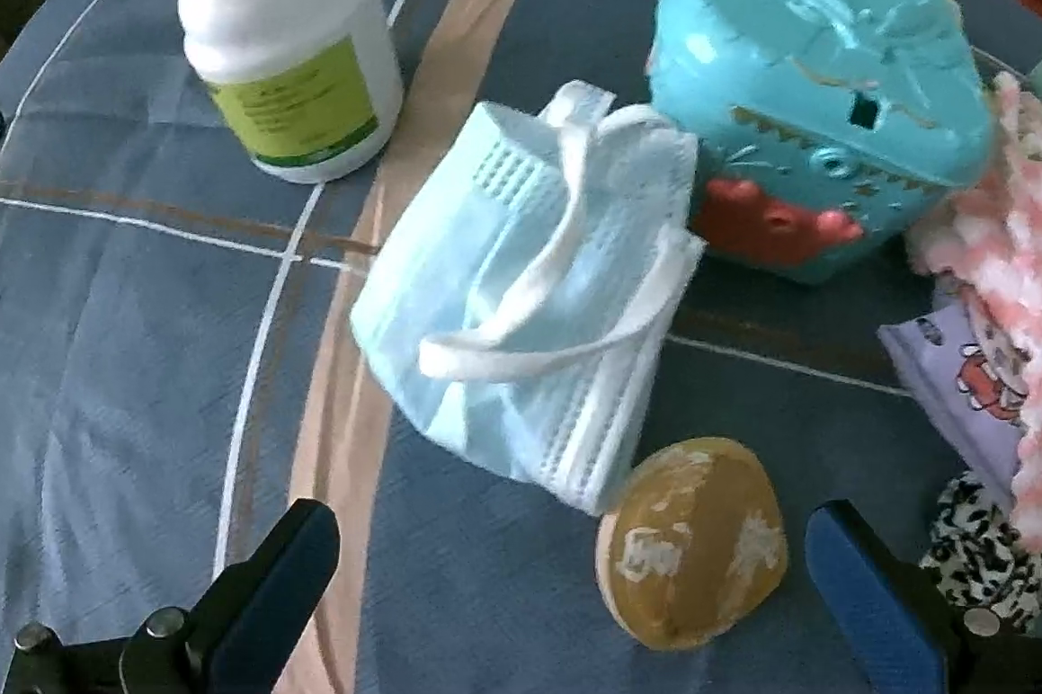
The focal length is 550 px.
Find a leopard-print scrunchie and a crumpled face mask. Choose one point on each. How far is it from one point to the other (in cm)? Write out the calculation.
Leopard-print scrunchie: pixel (986, 565), depth: about 11.2 cm
Crumpled face mask: pixel (537, 305), depth: about 10.2 cm
Offset in the image plane: about 13.9 cm
Depth offset = 11.2 - 10.2 = 1.0 cm
Total distance = sqrt(offset in the image plane^2 + depth offset^2) = sqrt(13.9^2 + 1.0^2) = 13.9 cm
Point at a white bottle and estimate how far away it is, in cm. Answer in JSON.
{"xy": [280, 8], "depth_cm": 10.0}
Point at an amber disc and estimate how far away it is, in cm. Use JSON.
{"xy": [694, 570], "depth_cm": 11.5}
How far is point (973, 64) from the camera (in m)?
0.094
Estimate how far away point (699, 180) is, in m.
0.122
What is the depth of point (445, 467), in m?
0.140
